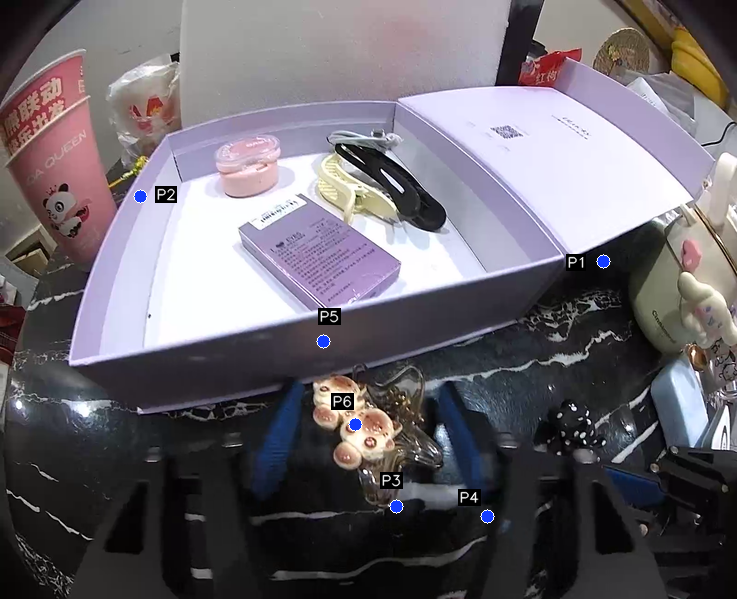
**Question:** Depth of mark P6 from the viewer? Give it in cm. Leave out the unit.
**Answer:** 8.3

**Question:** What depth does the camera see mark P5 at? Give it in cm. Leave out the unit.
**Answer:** 9.8

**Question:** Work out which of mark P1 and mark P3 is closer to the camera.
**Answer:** mark P3

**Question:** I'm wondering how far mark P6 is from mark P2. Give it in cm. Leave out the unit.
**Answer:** 18.9

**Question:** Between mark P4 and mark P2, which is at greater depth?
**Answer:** mark P2

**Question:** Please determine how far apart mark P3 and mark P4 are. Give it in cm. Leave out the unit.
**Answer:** 4.5

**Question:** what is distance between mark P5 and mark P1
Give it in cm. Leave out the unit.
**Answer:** 28.5

